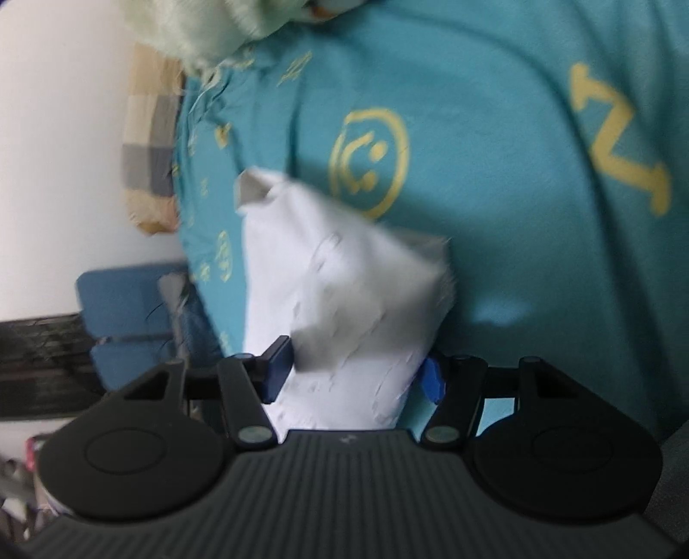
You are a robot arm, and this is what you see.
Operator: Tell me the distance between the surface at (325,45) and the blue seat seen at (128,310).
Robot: 1.470 m
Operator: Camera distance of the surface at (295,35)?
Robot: 0.280 m
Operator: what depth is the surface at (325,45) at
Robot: 0.228 m
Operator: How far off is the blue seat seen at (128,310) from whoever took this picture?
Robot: 1.224 m
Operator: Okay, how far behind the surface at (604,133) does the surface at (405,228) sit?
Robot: 0.083 m
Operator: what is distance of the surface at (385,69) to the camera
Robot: 0.170 m
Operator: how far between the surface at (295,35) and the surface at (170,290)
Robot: 1.185 m
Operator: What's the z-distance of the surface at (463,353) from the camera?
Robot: 0.139 m
